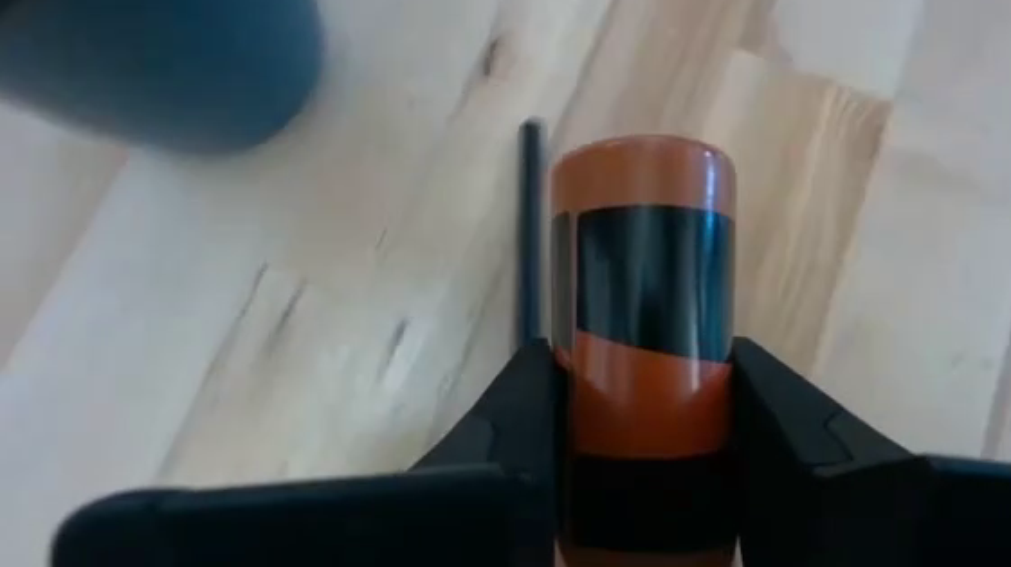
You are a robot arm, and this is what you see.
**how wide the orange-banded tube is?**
approx. 2.7cm

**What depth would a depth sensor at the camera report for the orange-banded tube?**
approx. 9.0cm

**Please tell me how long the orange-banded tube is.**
approx. 6.2cm

